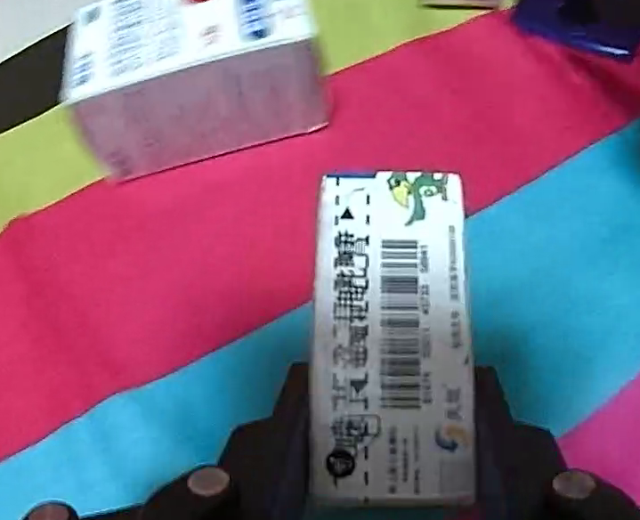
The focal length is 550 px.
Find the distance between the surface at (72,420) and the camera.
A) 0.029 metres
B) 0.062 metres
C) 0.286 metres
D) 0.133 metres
D) 0.133 metres
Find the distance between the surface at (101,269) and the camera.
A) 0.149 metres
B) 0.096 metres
A) 0.149 metres
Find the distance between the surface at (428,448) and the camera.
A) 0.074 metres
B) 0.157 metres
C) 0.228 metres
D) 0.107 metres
D) 0.107 metres
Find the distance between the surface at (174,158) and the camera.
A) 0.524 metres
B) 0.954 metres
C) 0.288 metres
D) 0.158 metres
D) 0.158 metres
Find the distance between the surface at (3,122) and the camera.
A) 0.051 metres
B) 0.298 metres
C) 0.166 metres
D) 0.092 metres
C) 0.166 metres
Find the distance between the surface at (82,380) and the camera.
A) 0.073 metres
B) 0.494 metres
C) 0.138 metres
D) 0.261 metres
C) 0.138 metres
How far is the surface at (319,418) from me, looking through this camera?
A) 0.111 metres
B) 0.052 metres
A) 0.111 metres
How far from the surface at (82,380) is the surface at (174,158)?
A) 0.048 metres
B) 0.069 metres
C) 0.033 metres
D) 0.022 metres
B) 0.069 metres
